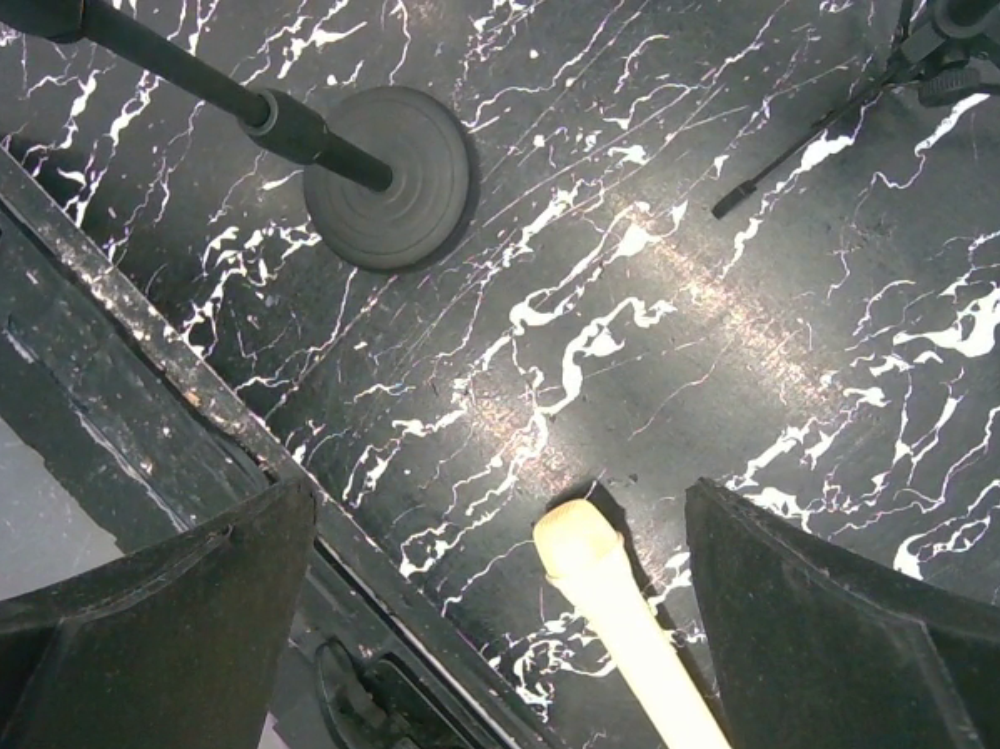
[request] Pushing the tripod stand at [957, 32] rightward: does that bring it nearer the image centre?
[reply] No
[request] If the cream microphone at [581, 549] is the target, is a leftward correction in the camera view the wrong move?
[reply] Yes
